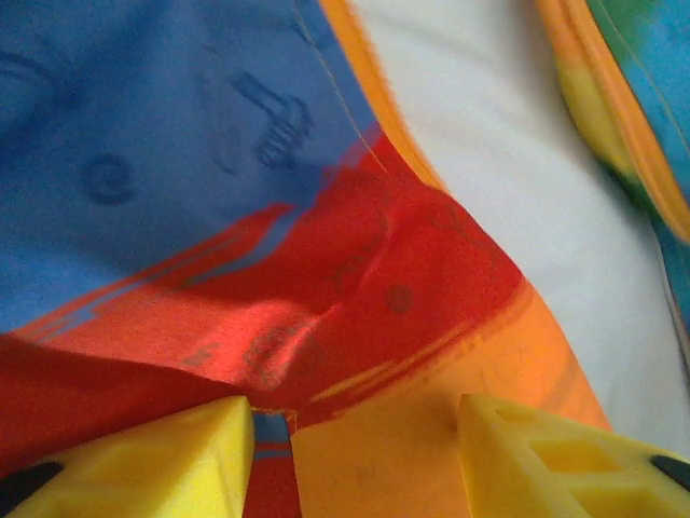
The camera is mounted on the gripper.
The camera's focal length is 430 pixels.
the spot at (604, 271) observed depth - 18.2 cm
the spot at (377, 289) depth value - 9.9 cm
3D dist the spot at (431, 352) to the spot at (65, 469) - 7.3 cm
